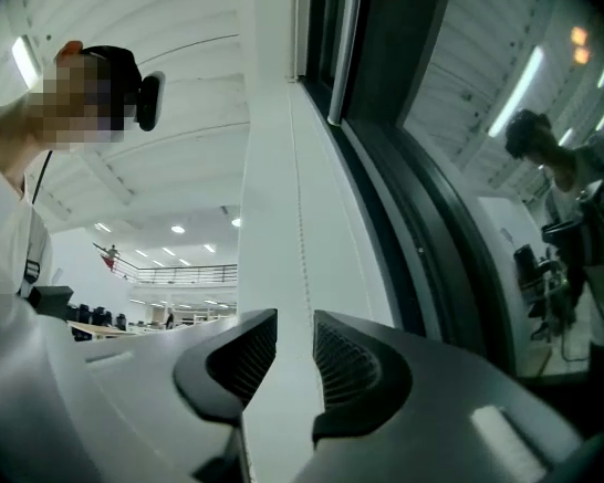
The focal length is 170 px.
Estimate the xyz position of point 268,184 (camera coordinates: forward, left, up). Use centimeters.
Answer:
(35.0, 7.4, 12.7)

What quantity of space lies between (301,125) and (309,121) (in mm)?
43

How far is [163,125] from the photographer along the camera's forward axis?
959mm

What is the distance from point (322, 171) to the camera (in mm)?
373

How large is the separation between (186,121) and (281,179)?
4.609 ft

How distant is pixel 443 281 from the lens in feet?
0.604

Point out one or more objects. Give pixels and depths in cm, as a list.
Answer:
- white wall (274, 122): 47.2 cm

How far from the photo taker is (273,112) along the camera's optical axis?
19.94 inches

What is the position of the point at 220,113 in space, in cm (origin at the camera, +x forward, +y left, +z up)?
(103.8, 64.9, 102.9)

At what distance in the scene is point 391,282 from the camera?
0.242 meters

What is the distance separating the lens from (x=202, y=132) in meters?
1.135

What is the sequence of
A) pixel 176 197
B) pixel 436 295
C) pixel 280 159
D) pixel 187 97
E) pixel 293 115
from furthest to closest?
pixel 176 197 → pixel 187 97 → pixel 293 115 → pixel 280 159 → pixel 436 295

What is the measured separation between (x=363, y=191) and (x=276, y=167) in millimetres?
209

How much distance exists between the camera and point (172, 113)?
0.903 metres

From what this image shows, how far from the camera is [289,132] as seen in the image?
444 mm

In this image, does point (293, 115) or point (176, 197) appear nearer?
point (293, 115)

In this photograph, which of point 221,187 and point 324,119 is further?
point 221,187

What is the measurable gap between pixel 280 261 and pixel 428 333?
0.816 feet
